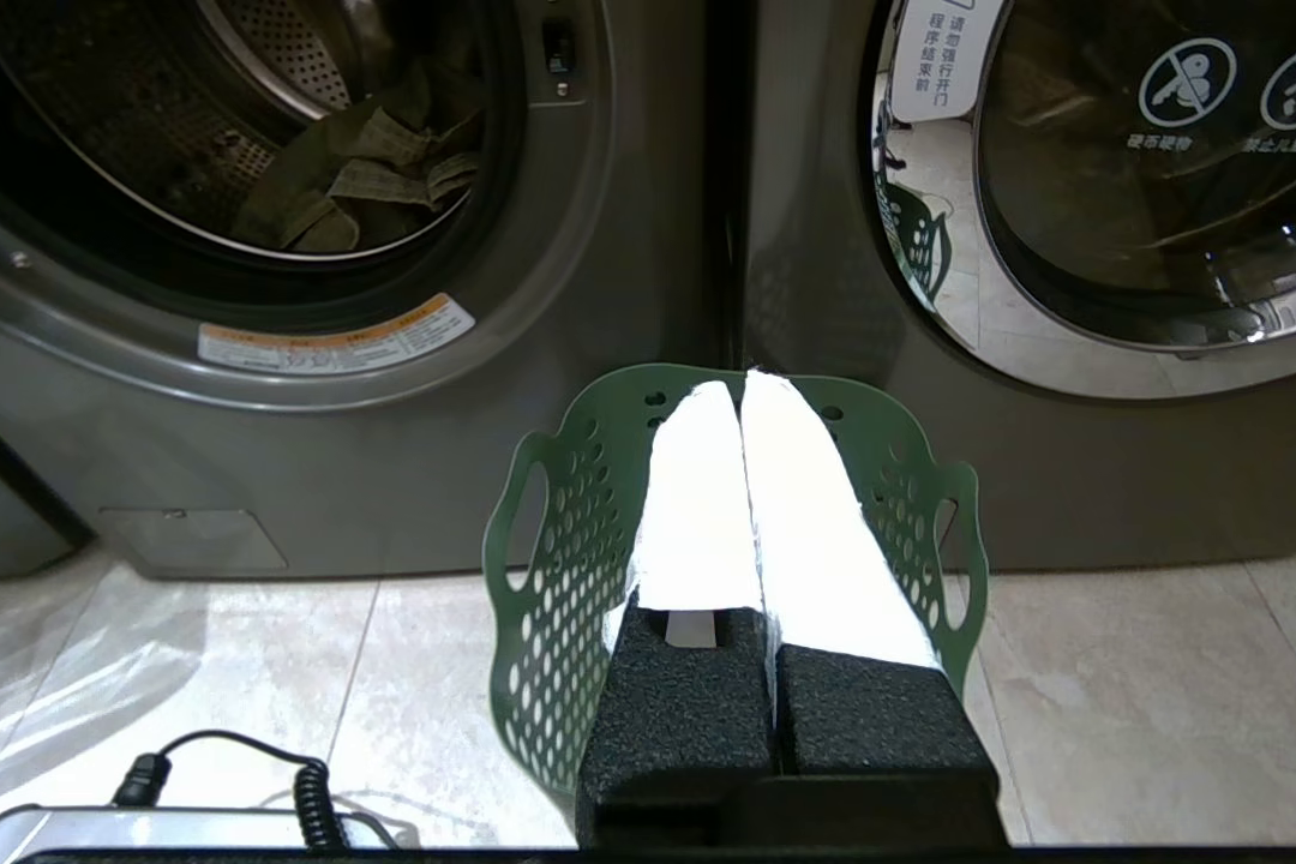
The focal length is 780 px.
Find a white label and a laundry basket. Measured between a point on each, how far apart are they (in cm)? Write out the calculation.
White label: at (364, 349), depth: about 66.5 cm
Laundry basket: at (551, 601), depth: about 61.8 cm
Offset in the image plane: about 26.4 cm
Depth offset = 66.5 - 61.8 = 4.7 cm
Total distance = sqrt(offset in the image plane^2 + depth offset^2) = sqrt(26.4^2 + 4.7^2) = 26.8 cm
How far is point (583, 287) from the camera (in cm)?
60.8
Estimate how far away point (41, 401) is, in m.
0.661
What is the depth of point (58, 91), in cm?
65.4
